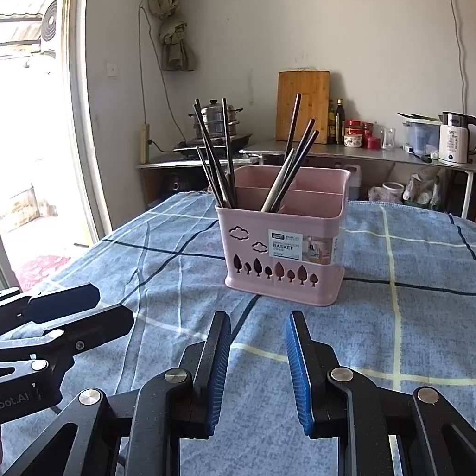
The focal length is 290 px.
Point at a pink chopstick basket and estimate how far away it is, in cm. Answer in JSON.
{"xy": [287, 253], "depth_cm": 31.8}
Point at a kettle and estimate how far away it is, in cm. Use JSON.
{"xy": [454, 152], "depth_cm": 96.6}
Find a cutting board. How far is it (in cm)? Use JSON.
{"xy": [313, 83], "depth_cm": 140.6}
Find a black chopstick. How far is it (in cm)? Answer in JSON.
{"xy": [230, 167], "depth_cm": 35.0}
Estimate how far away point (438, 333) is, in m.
0.250
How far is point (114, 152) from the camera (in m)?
1.339
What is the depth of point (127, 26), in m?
1.122
